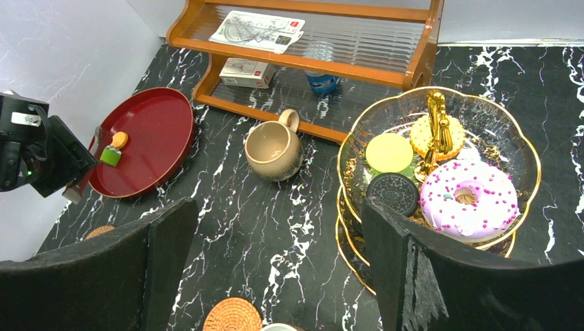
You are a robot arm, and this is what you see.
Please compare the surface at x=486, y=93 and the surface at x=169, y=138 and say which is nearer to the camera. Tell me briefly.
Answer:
Going with the surface at x=486, y=93.
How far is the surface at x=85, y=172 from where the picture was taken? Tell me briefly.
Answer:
Roughly 19.2 inches from the viewpoint.
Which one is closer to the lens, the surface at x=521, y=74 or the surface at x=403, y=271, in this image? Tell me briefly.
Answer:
The nearer one is the surface at x=403, y=271.
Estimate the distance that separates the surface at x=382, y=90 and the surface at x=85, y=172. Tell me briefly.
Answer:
Best guess: 22.0 inches.
